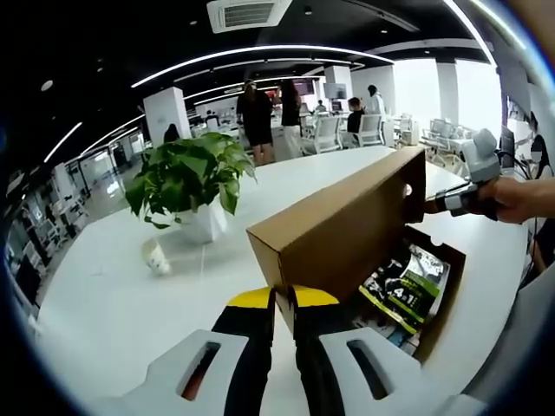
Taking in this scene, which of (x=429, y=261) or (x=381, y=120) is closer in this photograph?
(x=429, y=261)

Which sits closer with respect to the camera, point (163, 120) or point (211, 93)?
point (163, 120)

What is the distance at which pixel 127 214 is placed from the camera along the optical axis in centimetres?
76.8

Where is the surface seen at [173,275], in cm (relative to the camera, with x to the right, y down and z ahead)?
(-28.8, 17.7, 38.8)

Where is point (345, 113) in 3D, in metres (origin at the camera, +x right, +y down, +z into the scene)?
(1.359, -2.071, 3.523)

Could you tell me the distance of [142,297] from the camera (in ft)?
1.049

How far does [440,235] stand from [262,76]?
22.500 feet

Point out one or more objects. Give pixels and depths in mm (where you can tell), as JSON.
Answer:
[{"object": "packet", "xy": [408, 281], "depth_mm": 223}, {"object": "potted plant", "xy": [192, 177]}, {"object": "worktop", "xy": [104, 304]}, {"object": "small cup", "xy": [157, 256], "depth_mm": 364}, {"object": "shoe box", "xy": [446, 298]}, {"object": "raised lid", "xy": [342, 226]}]

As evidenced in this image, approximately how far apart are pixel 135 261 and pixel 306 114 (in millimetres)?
3511

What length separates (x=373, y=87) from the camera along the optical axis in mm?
2855

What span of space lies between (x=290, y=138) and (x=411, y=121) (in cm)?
354.3

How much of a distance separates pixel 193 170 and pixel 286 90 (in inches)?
104.43

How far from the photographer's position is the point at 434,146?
289.6cm

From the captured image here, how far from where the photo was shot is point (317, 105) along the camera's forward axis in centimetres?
349.0

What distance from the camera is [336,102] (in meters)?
3.518

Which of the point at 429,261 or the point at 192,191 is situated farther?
the point at 192,191

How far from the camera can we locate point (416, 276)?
22.4 cm

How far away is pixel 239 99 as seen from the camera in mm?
2345
